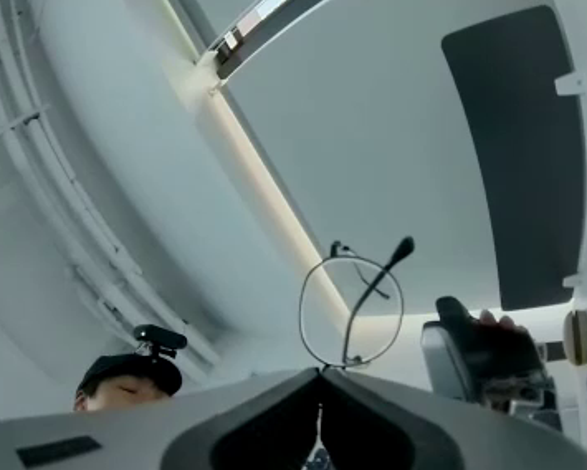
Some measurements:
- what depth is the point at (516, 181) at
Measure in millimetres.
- 442 mm.
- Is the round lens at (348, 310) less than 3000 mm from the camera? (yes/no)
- Yes.
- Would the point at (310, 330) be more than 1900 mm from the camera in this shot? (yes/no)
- No.
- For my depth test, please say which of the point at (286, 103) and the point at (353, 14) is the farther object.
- The point at (286, 103).
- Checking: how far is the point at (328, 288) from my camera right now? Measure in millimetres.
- 1156 mm.
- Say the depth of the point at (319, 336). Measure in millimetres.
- 1260 mm.
